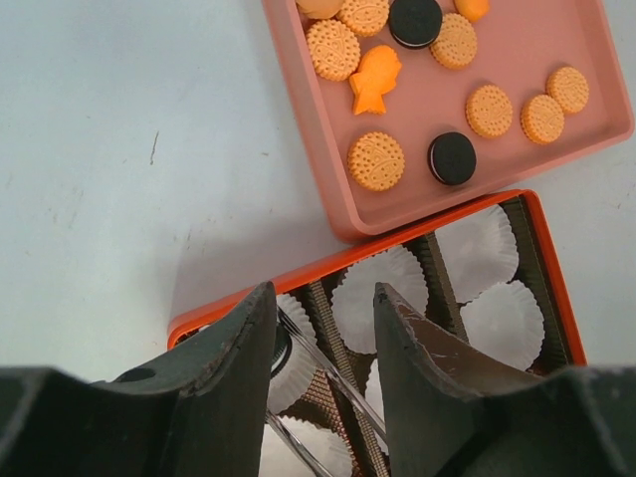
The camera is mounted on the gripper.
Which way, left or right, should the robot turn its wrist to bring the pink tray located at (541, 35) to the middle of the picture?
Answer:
right
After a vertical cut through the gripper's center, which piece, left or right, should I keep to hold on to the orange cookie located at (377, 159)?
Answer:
right
